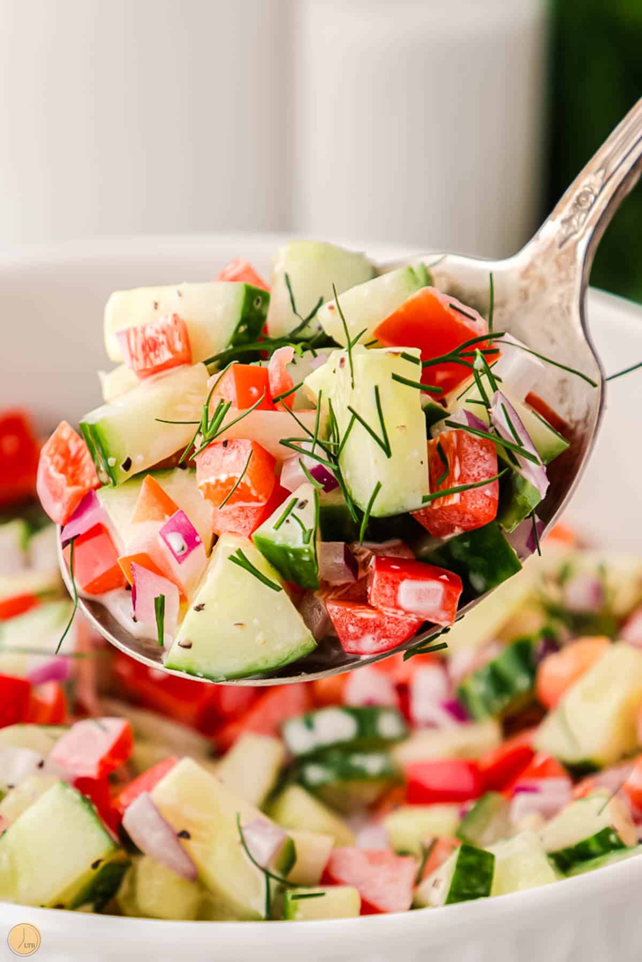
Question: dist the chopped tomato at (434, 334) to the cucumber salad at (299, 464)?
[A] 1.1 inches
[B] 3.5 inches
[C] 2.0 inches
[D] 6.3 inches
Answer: A

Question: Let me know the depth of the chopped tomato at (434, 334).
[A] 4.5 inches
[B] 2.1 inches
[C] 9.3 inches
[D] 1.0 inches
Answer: C

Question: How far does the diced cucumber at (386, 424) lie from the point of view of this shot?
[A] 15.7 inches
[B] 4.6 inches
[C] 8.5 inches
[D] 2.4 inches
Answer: C

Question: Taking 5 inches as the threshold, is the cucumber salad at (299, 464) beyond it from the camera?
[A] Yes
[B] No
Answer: A

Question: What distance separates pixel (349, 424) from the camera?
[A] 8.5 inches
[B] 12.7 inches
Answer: A

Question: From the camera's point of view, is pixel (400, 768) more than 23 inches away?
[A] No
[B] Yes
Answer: A

